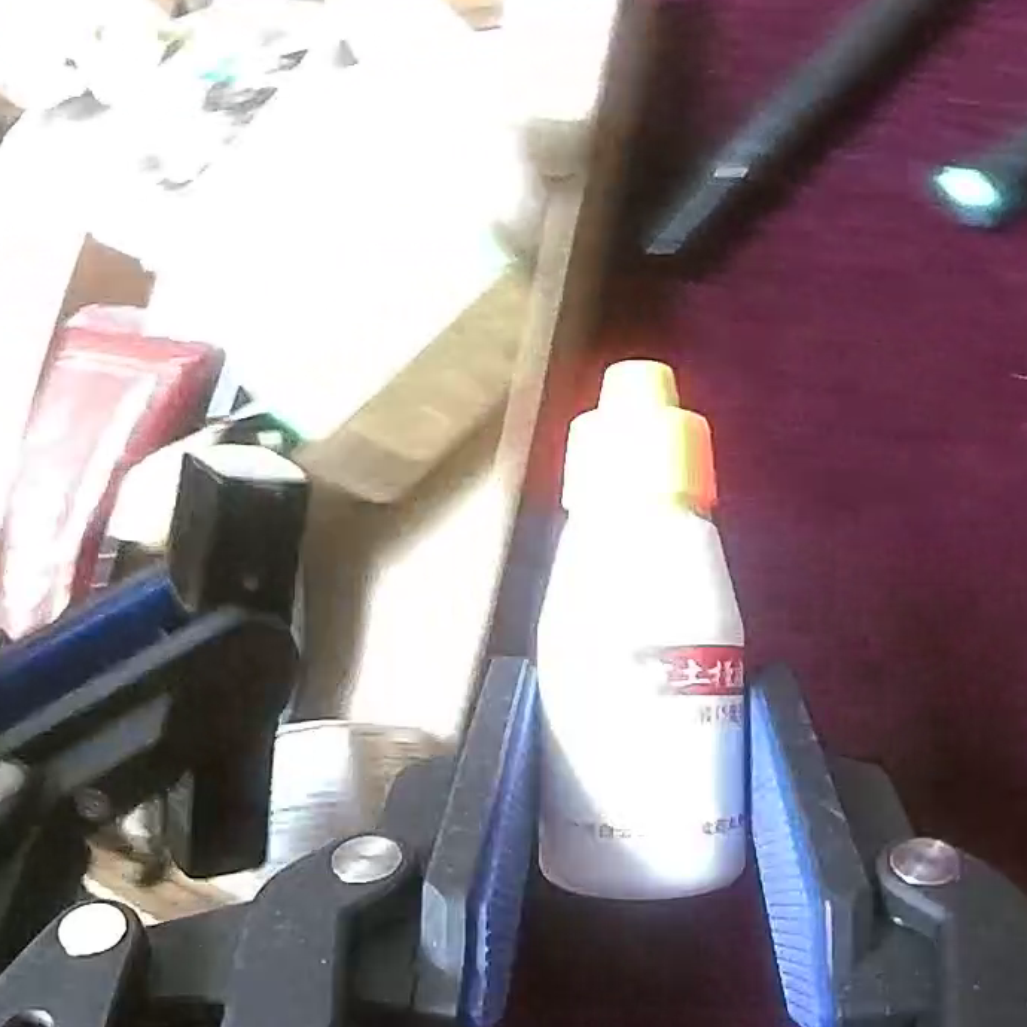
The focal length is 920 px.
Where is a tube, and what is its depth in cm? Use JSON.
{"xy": [106, 410], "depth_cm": 25.8}
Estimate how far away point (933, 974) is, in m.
0.067
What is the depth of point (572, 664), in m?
0.108
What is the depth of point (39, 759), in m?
0.102
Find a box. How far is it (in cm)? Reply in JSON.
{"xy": [566, 197], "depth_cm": 21.7}
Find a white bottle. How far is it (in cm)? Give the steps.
Pixel: (640, 658)
Edges: (537, 631), (741, 628)
Size in the image = sqrt((741 - 537)**2 + (631 - 628)**2) = 204 px
Physical size ~ 2.5 cm
Distance from the camera = focal length * physical size / size in the image = 920 * 2.5 / 204 = 11.3 cm
